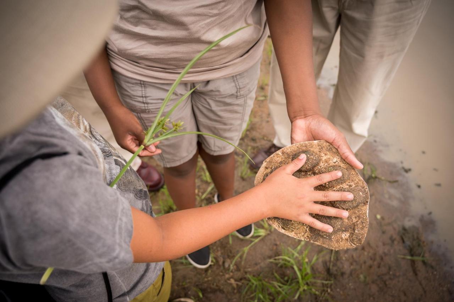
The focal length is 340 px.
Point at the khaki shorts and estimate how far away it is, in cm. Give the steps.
Pixel: (195, 111)
Opposite edges: (131, 111), (249, 111)
Apparent size = 249 - 131 = 118 px
Physical size ~ 29.0 cm
Distance from the camera = focal length * physical size / apparent size = 340 * 29.0 / 118 = 83.6 cm
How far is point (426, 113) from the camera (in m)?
1.369
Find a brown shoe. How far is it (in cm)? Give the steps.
Pixel: (263, 156)
Opposite edges: (250, 166), (276, 145)
Apparent size = sqrt((276 - 250)**2 + (166 - 145)**2) = 33 px
Physical size ~ 13.5 cm
Distance from the camera = focal length * physical size / apparent size = 340 * 13.5 / 33 = 139.1 cm
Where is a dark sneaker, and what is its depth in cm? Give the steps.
Pixel: (243, 230)
Opposite edges: (214, 194), (250, 236)
Apparent size = sqrt((250 - 214)**2 + (236 - 194)**2) = 55 px
Physical size ~ 19.1 cm
Distance from the camera = focal length * physical size / apparent size = 340 * 19.1 / 55 = 118.1 cm
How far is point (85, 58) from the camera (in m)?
0.348
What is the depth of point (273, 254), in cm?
114.6
